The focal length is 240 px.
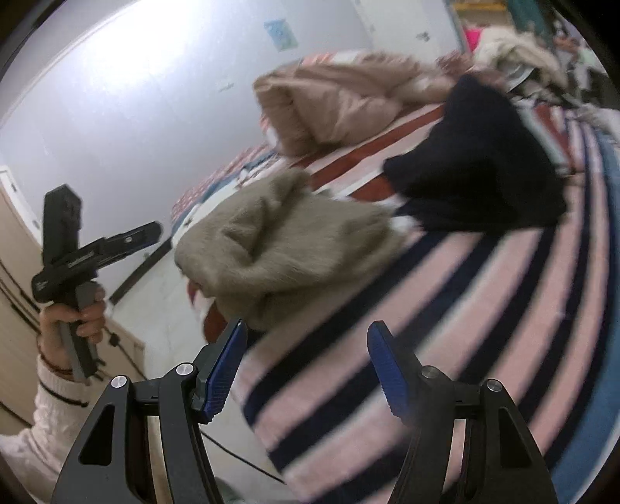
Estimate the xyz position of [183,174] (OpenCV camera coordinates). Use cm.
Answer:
(-106.5, -78.4, 180.3)

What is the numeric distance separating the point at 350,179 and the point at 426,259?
0.255m

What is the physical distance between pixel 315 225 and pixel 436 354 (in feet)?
0.541

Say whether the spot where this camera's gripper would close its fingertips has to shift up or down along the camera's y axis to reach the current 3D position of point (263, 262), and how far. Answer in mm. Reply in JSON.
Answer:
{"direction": "up", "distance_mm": 38}

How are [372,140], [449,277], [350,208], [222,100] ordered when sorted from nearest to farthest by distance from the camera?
[449,277]
[350,208]
[372,140]
[222,100]

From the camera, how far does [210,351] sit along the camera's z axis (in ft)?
0.291

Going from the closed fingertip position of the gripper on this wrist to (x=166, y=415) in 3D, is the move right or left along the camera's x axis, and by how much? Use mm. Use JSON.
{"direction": "left", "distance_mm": 44}

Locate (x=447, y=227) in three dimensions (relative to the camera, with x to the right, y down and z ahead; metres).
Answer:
(0.181, -0.047, 0.263)

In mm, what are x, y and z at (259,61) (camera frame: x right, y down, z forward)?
(-449, -1988, 1681)

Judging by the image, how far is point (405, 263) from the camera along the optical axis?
0.256 metres

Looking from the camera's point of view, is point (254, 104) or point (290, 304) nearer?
point (290, 304)

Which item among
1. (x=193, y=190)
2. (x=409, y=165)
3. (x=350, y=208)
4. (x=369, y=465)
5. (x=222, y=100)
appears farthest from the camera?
(x=222, y=100)

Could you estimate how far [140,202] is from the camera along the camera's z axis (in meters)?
1.656

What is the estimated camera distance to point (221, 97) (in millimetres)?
1678

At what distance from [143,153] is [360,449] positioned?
222.9cm

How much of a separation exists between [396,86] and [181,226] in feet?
2.966

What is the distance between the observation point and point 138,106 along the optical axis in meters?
1.294

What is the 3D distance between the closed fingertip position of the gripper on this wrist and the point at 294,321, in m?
0.137

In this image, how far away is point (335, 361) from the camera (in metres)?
0.211

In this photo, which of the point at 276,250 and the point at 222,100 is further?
the point at 222,100

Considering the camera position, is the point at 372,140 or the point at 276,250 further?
the point at 372,140

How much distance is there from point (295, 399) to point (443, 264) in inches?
8.16

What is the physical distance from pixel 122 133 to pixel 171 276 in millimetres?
1308

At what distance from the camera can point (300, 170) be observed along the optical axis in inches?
13.10

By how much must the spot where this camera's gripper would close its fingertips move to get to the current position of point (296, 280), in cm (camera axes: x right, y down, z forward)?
(-0.8, -2.4, 4.8)

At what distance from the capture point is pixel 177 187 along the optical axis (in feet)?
5.946

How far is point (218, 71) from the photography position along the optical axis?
1538 mm
